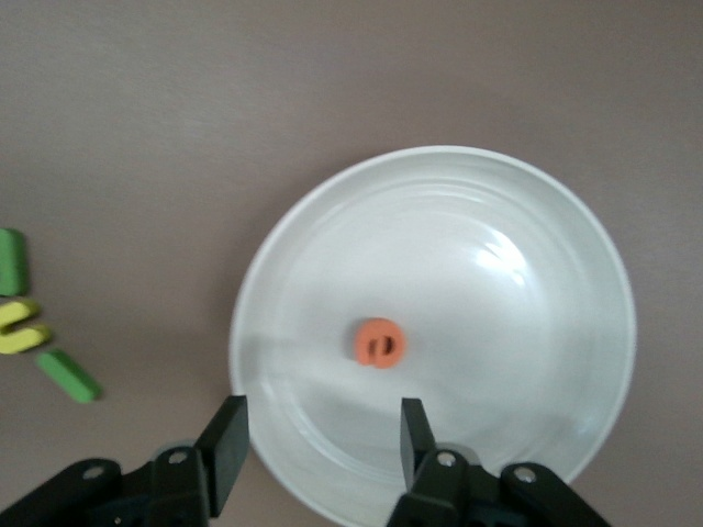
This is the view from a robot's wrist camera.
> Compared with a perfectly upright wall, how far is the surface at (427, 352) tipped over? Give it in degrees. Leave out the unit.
89
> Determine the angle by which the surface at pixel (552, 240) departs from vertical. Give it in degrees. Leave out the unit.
60
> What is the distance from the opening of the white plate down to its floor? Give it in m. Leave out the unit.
0.02
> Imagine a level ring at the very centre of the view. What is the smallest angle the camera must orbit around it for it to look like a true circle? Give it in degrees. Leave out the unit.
8
